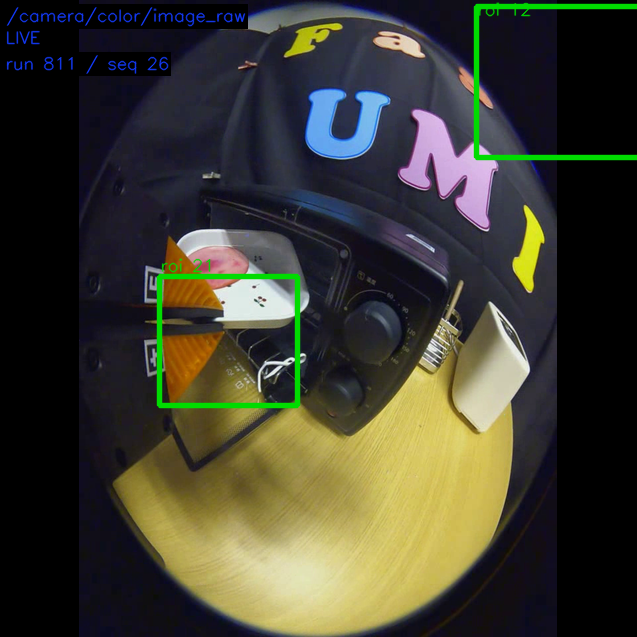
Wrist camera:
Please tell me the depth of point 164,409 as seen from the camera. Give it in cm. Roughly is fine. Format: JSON {"estimate_cm": 6}
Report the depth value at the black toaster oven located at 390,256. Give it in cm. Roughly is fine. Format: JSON {"estimate_cm": 11}
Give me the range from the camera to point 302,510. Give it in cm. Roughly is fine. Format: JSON {"estimate_cm": 14}
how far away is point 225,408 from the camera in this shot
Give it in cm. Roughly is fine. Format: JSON {"estimate_cm": 20}
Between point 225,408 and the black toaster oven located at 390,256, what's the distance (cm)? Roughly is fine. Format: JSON {"estimate_cm": 23}
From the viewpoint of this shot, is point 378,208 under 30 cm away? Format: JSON {"estimate": false}
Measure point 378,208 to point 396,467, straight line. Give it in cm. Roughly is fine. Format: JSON {"estimate_cm": 69}
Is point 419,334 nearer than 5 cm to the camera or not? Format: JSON {"estimate": false}
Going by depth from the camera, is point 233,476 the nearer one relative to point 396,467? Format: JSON {"estimate": true}
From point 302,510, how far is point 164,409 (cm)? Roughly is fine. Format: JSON {"estimate_cm": 17}
